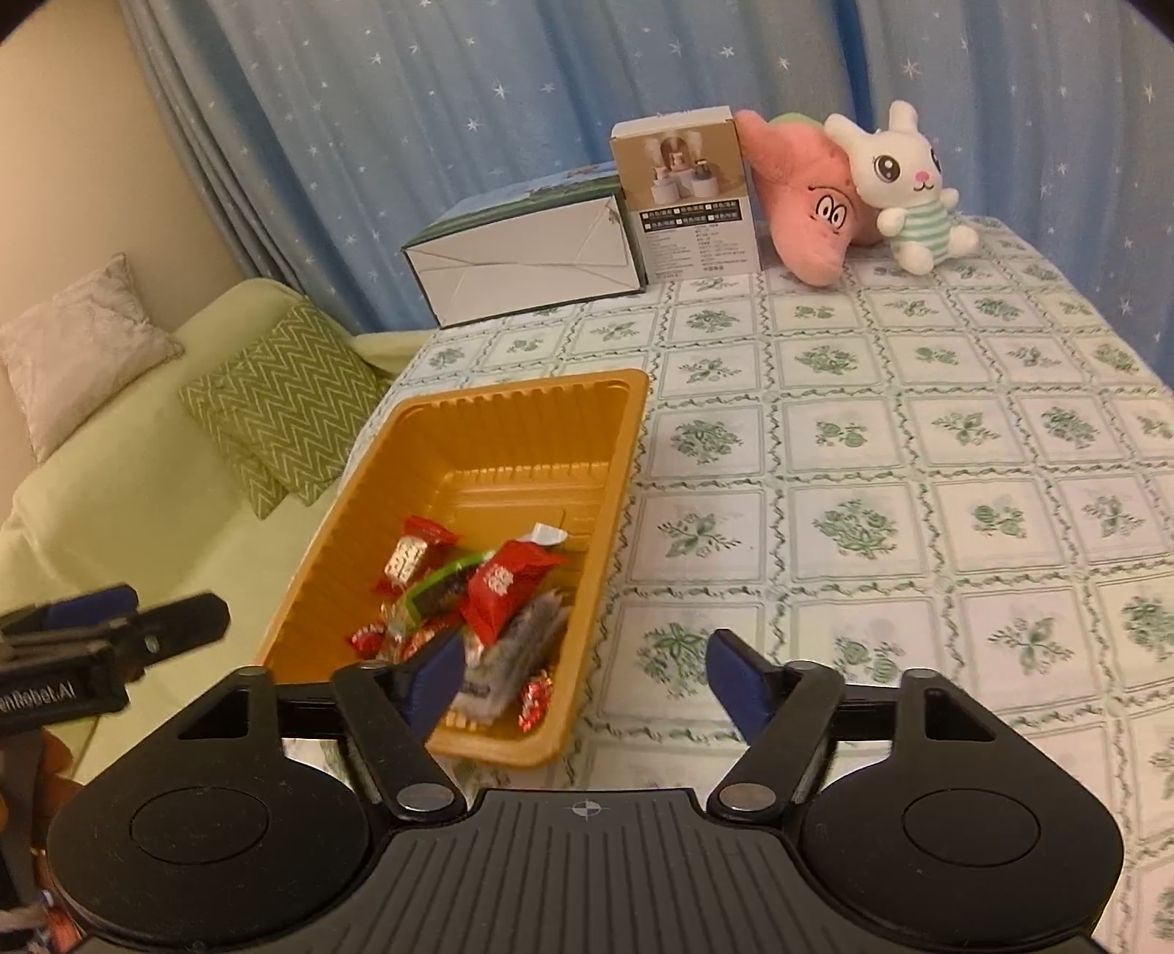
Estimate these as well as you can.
Would the claim that the smaller product box located at (682, 173) is smaller than the red snack packet located at (503, 584) be incorrect for the real objects?
Answer:
Yes.
Which way does the pink plush located at (813, 207) slide in the picture if it's pulled away from the red snack packet located at (503, 584), right or left?
Answer:
Right.
If the pink plush located at (813, 207) and the red snack packet located at (503, 584) were accidentally swapped, on which side of the red snack packet located at (503, 584) would the pink plush located at (813, 207) then be, right or left?
Answer:
Left.
Cutting a taut straight cable from the camera to each object, which object, the pink plush located at (813, 207) or the red snack packet located at (503, 584), gets the shorter cable?
Answer:
The red snack packet.
